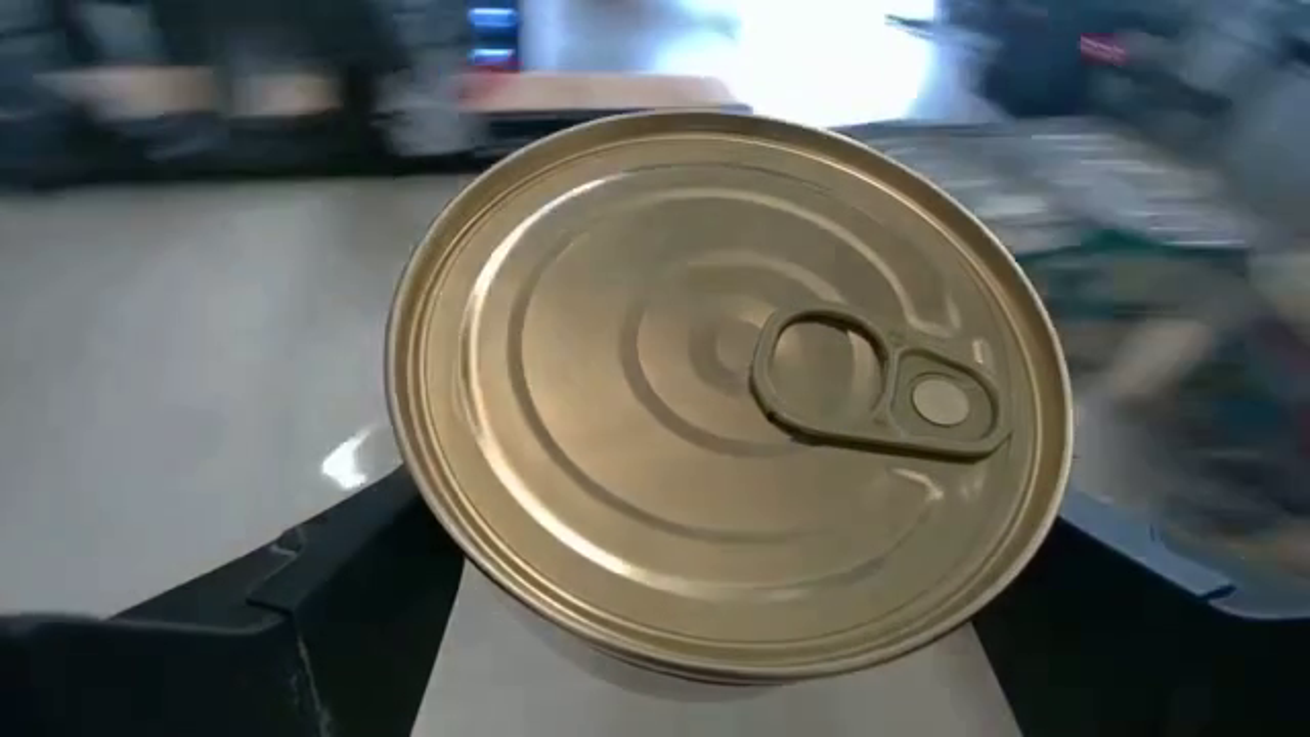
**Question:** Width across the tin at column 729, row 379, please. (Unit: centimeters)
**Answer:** ~8.6 centimeters

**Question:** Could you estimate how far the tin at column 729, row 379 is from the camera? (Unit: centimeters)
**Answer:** ~8.6 centimeters

